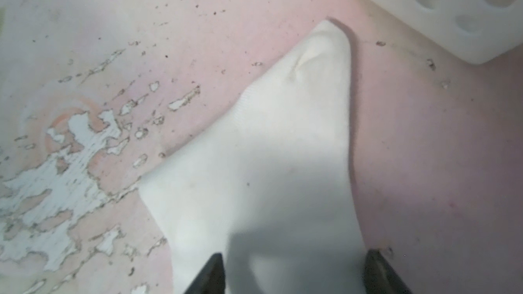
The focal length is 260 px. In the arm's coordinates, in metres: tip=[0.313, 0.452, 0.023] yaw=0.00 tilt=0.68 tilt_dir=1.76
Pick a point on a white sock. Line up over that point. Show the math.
White sock: at (274, 154)
Going straight down, the gripper lands at: (290, 257)
Error right in the image ≈ -0.007 m
Error up in the image ≈ 0.037 m
Image right, in the arm's axes = (cos(yaw), sin(yaw)) = (cos(0.00), sin(0.00)) = (1.000, 0.000)
Image up, in the arm's axes = (-sin(yaw), cos(yaw)) = (0.000, 1.000)
Move = error right * image right + error up * image up = -0.007 * (1.000, 0.000) + 0.037 * (0.000, 1.000) = (-0.007, 0.037) m
Target = tip + move = (0.313, 0.452) + (-0.007, 0.037) = (0.306, 0.489) m
Distance to move = sqrt((-0.007)^2 + 0.037^2) = 0.038 m
Lined up before moving (within 0.02 m)? 0.038 >= 0.02, so no
